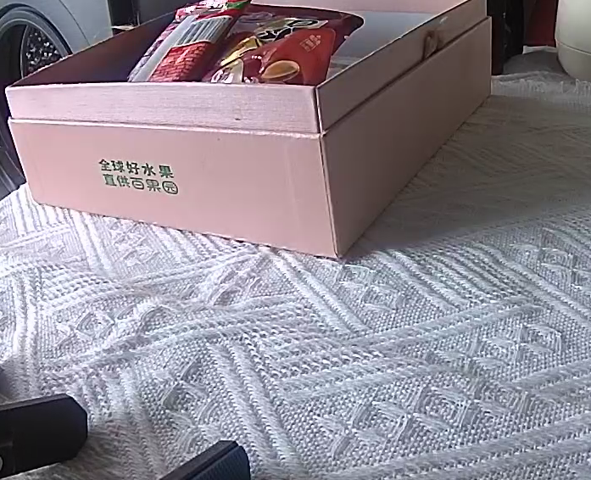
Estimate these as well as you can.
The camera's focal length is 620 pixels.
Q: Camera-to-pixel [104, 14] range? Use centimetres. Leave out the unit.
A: 83.9
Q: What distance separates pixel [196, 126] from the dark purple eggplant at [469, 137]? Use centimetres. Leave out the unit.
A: Not in this picture
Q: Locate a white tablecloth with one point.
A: [575, 303]
